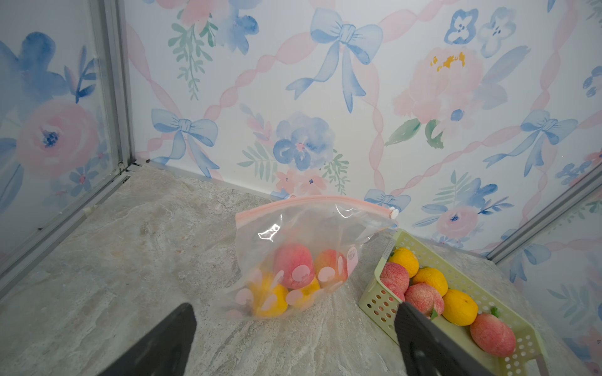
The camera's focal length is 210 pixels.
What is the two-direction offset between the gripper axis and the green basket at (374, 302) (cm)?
right: 13.8 and down: 24.7
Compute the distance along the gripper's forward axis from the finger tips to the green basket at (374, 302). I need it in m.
0.188
